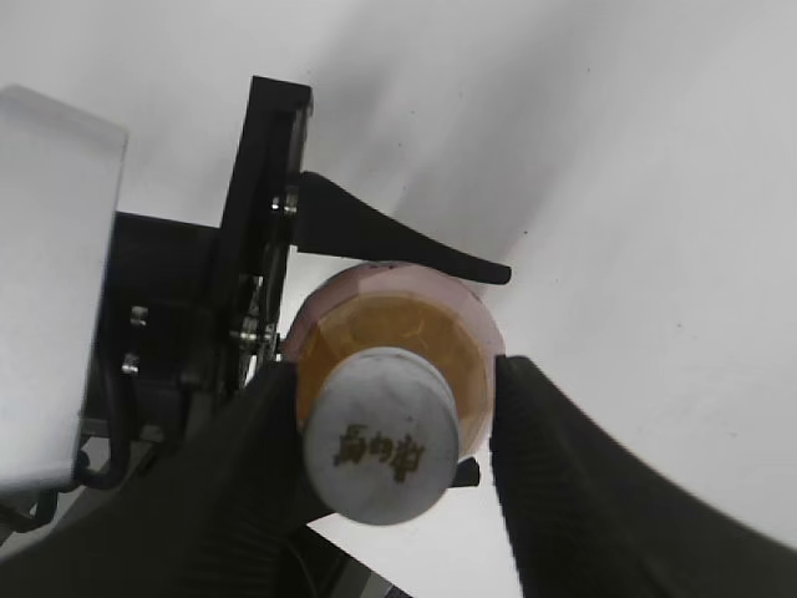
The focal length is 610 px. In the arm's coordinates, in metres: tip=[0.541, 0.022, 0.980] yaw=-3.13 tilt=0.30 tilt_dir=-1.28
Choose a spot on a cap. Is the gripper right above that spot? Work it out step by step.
Cap: at (377, 452)
Spot straight below the gripper: (395, 404)
Error right in the picture ≈ -0.003 m
Error up in the picture ≈ -0.006 m
Picture right, in the arm's axes = (cos(yaw), sin(yaw)) = (cos(-3.13), sin(-3.13)) = (-1.000, -0.012)
Picture up, in the arm's axes = (-sin(yaw), cos(yaw)) = (0.012, -1.000)
Move = error right × picture right + error up × picture up = -0.003 × (-1.000, -0.012) + (-0.006) × (0.012, -1.000) = (0.003, 0.006) m
Goal = tip + move = (0.541, 0.022) + (0.003, 0.006) = (0.544, 0.028) m
Distance to move = √(0.003² + 0.006²) = 0.007 m
Lined up (within 0.02 m)? 0.007 < 0.02, so yes
